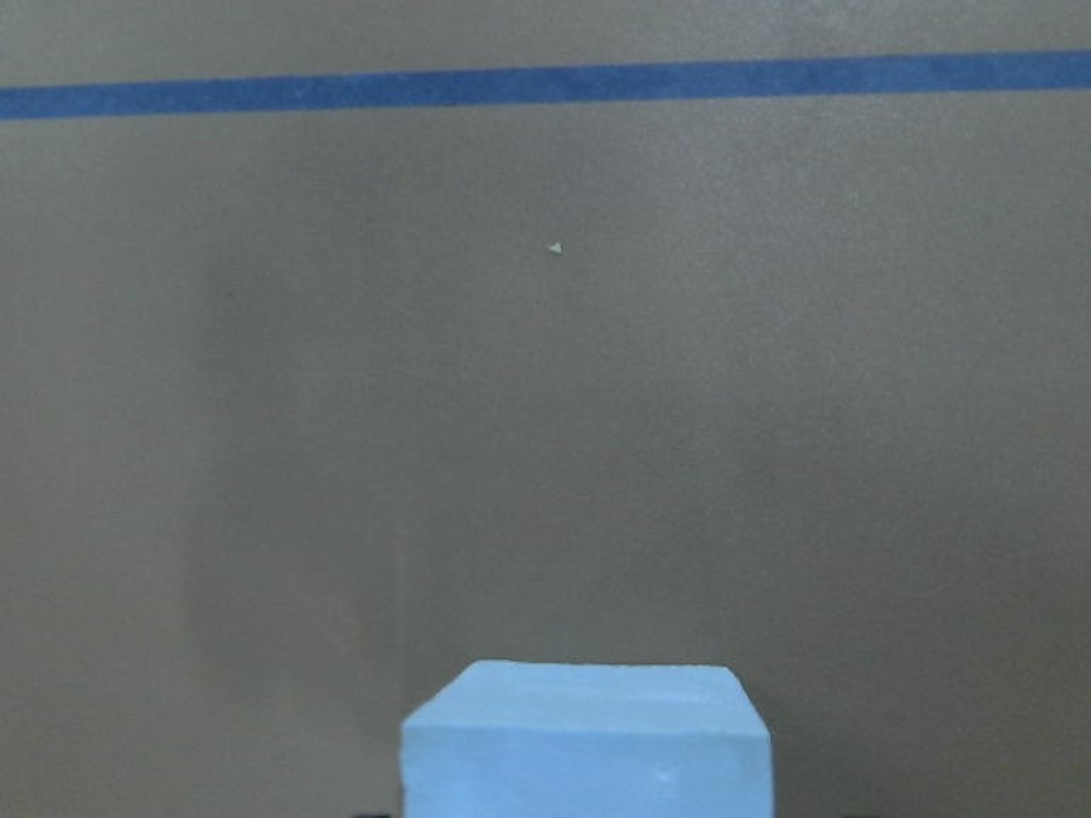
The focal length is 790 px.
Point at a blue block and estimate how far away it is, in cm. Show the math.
Location: (520, 740)
Edges: (403, 739), (769, 739)
Span in the image = 769 - 403 = 366 px
Physical span ≈ 5.9 cm
Distance = focal length · physical span / span in the image = 790 · 5.9 / 366 = 12.7 cm
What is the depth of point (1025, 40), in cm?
19.4
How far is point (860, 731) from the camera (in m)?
0.18
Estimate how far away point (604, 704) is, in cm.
14.4
